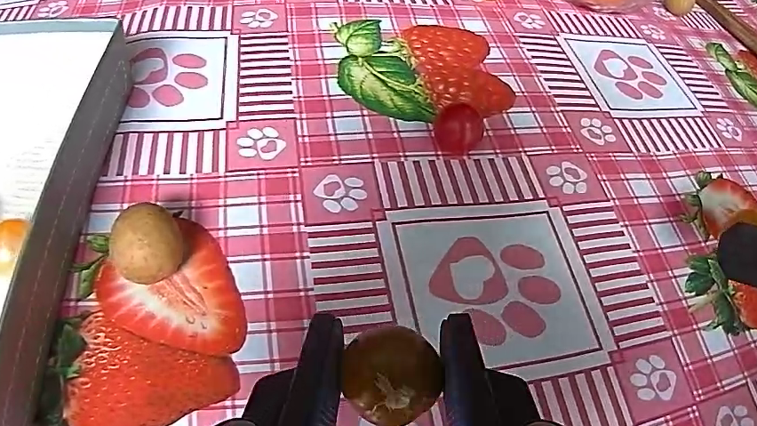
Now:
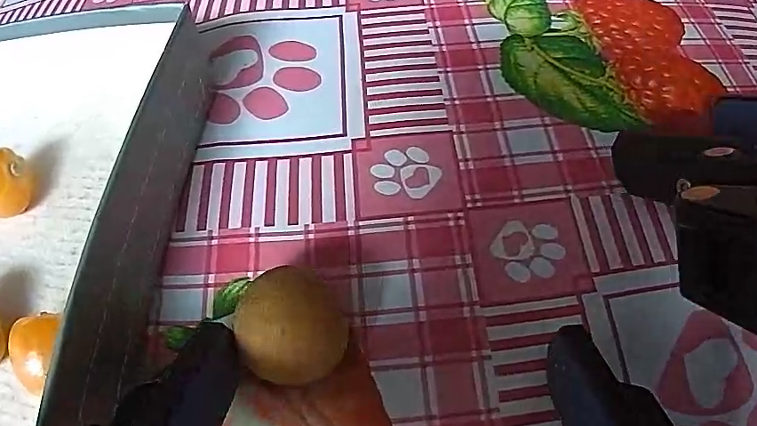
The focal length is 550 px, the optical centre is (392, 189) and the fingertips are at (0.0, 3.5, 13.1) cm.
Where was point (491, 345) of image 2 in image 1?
[310, 249]
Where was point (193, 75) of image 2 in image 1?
[119, 72]
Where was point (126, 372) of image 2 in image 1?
[65, 266]
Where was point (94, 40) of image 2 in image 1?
[47, 41]
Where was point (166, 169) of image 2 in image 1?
[99, 133]
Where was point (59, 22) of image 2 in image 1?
[14, 27]
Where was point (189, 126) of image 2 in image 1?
[115, 109]
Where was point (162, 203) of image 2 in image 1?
[94, 155]
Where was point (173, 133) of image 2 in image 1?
[105, 110]
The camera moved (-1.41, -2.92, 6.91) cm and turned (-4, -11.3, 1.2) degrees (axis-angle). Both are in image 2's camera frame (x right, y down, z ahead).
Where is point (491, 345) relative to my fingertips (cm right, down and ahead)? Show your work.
Match in image 1: (310, 249)
Lens distortion: small
Without the rotation = (310, 249) rotated by (4, 11.3, -1.2) degrees = (420, 210)
Shift in y = 210 - 345 = -135 px
Pixels from centre = 210 - 189 = 21 px
Depth = (focal length * move down - pixels from centre * move ahead) / shift = (550 * (-2.92) - 21 * 6.91) / (-135) = (-1606 - 145.11) / (-135) = -1751.11 / (-135) = 13.0 cm
Right of the camera = (x - centre x) * depth / focal length = (491 - 392) * 13.0 / 550 = 2.3 cm
Down from the camera = (y - centre y) * depth / focal length = (345 - 189) * 13.0 / 550 = 3.7 cm
Offset = (right, down, depth) - fingertips = (2.3, 3.7, 13.0) - (0.0, 3.5, 13.1) = (2.3, 0.2, -0.1) cm
If I closed now, would that point be between the fingertips? maybe
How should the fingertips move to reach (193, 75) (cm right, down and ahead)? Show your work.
Match in image 1: (119, 72)
Lens distortion: too large to triangulate
Estimated depth ≈ 15.4 cm
Right of the camera ≈ -5.9 cm
Down from the camera ≈ -3.4 cm
Offset = (right, down, depth) - fingertips = (-5.9, -3.4, 15.4) - (0.0, 3.5, 13.1) = (-5.9, -6.9, 2.3) cm
If I closed now, would that point be between the fingertips? no
